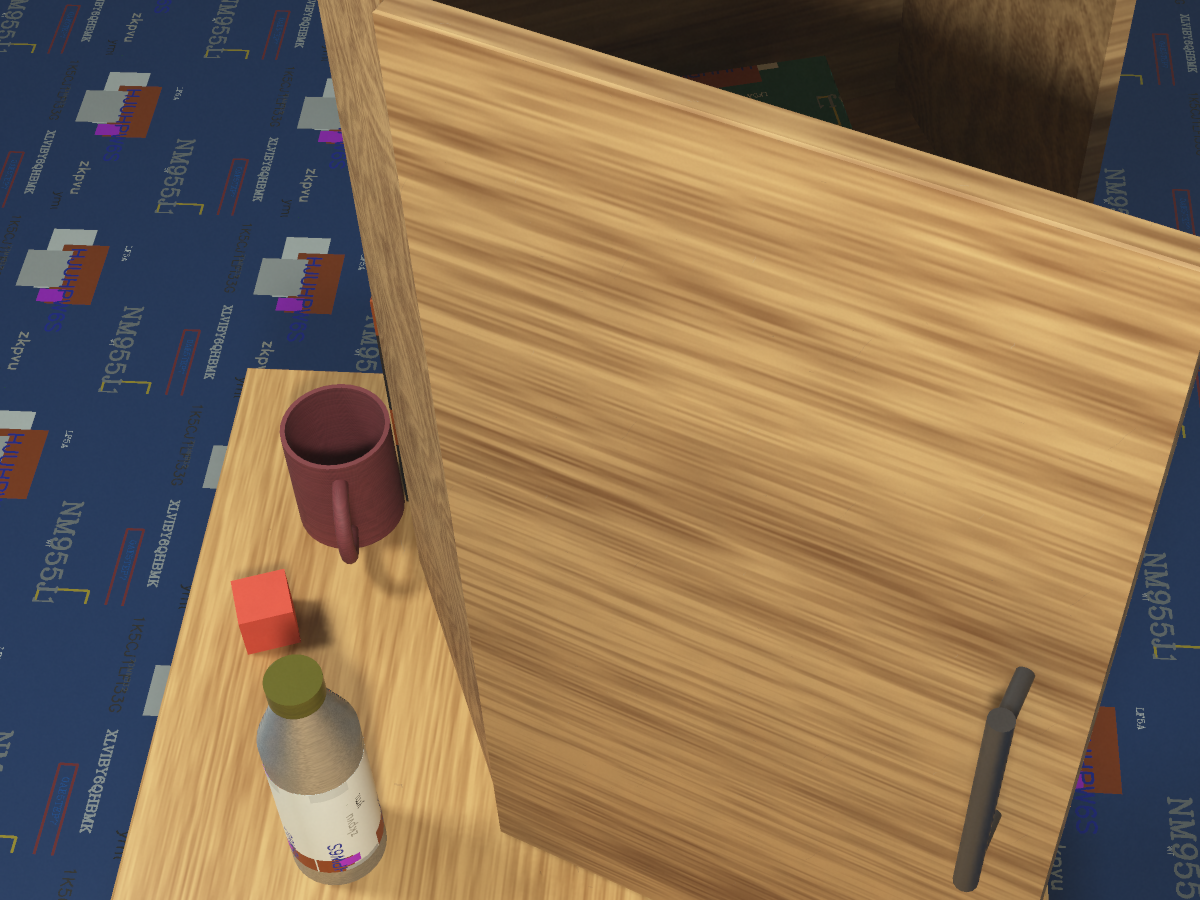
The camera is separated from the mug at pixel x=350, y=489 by 122 cm.
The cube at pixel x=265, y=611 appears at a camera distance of 120 cm.
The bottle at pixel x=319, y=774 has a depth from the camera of 103 cm.
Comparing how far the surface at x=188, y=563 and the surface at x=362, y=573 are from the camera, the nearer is the surface at x=362, y=573.
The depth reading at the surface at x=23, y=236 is 245 cm.
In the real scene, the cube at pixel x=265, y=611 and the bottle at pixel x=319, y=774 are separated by 19 cm, point to point.
